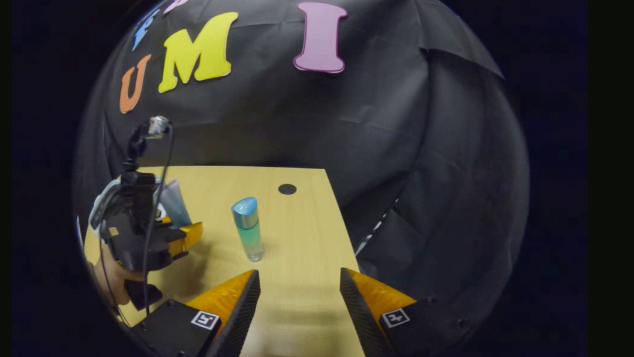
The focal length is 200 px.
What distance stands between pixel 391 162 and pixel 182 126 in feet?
2.843

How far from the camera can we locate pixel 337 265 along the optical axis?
381 millimetres

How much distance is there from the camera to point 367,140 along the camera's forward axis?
0.739m

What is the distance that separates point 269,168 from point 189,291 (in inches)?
21.66

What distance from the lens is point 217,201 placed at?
0.515 meters

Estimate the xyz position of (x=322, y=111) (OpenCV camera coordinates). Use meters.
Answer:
(0.026, -0.265, 0.656)

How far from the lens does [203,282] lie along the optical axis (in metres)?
0.280

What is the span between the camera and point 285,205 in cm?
54.1

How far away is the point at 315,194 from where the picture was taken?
61.0 centimetres

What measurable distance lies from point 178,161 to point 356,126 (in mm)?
730

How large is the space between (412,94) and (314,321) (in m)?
0.862

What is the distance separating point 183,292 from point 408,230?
92.2cm

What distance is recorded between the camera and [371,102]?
660mm

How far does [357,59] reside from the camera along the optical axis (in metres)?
0.569

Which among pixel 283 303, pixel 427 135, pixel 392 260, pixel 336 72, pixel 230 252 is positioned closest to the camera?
pixel 283 303

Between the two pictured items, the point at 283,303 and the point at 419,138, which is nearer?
the point at 283,303

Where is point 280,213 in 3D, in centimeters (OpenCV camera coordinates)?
(-9.6, 10.5, 50.8)

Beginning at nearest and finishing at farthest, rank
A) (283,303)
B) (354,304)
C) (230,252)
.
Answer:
(354,304) → (283,303) → (230,252)

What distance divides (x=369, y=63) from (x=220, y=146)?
0.654 m

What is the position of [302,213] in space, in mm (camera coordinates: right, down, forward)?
(-37, 106, 521)

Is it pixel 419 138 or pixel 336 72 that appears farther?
pixel 419 138

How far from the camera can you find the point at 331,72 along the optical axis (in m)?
0.574

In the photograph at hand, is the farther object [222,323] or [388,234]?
[388,234]
